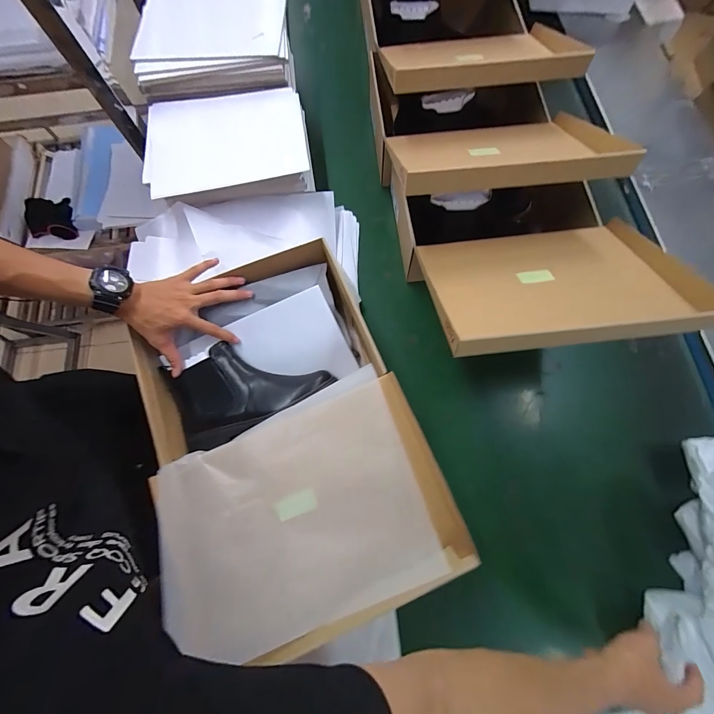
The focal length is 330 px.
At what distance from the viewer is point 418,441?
1.495 feet

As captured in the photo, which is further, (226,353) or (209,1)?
(209,1)

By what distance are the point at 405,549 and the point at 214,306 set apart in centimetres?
45.3

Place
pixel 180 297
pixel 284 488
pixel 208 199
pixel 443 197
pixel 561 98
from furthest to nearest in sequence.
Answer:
1. pixel 561 98
2. pixel 208 199
3. pixel 443 197
4. pixel 180 297
5. pixel 284 488

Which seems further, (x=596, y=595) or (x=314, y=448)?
(x=596, y=595)

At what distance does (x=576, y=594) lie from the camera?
0.579 meters

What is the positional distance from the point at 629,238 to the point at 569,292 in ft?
0.540

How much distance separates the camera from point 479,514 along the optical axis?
2.320 ft

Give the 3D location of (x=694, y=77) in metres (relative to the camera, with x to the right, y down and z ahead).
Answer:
(1.319, -1.095, 1.243)

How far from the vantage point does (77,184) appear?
1218 mm

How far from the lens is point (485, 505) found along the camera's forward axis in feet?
2.343

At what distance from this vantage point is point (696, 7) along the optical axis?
138.1 cm

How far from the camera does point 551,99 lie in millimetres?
818

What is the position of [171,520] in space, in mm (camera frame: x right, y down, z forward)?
(-238, 208, 435)

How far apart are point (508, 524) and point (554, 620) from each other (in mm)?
157

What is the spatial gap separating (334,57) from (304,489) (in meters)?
1.264

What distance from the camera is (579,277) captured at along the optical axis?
0.485 m

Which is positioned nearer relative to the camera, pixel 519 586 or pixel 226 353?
pixel 226 353

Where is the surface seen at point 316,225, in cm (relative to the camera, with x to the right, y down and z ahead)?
(-8.8, -28.5, 70.3)

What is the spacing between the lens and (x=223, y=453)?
0.467m

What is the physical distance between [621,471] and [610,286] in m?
0.409

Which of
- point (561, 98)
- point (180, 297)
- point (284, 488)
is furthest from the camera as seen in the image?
point (561, 98)

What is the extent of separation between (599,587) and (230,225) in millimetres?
946
